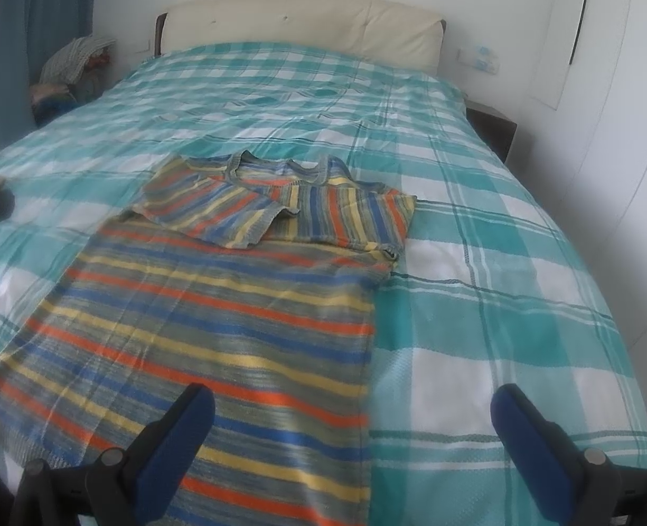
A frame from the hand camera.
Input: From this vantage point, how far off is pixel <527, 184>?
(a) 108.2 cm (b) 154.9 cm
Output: b
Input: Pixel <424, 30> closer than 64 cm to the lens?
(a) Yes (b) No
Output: b
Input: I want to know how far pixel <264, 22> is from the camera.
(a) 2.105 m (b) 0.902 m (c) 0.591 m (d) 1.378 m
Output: d
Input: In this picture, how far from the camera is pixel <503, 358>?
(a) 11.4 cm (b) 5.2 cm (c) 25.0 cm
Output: c
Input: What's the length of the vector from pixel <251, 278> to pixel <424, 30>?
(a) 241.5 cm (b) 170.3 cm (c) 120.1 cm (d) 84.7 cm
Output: b
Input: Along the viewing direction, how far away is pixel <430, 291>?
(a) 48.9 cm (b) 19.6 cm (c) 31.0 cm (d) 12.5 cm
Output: c
